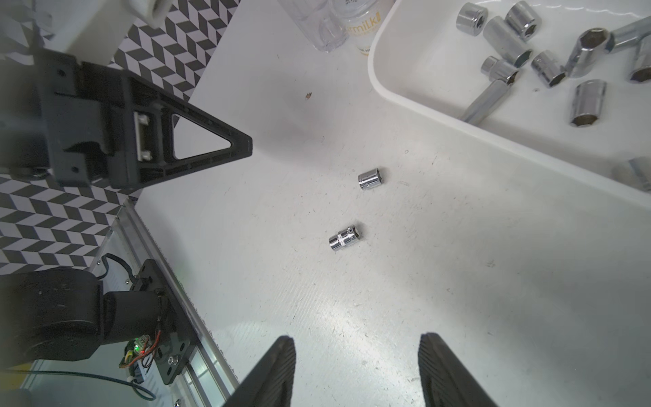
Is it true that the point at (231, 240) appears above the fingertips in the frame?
yes
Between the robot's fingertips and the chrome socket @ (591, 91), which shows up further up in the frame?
the chrome socket @ (591, 91)
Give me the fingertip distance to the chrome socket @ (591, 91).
0.238 m
